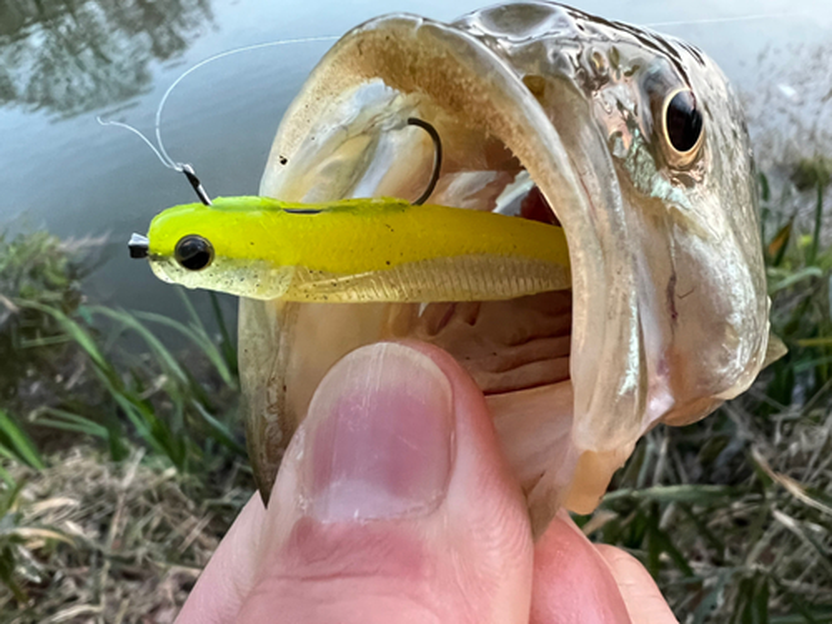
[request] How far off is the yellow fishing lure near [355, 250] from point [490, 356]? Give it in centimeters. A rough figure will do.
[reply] 4
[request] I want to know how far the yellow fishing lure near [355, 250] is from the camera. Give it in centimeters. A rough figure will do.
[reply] 10
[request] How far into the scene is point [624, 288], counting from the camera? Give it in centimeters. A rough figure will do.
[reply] 9
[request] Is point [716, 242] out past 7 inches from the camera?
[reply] Nope.
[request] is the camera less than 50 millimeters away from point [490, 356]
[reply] Nope.
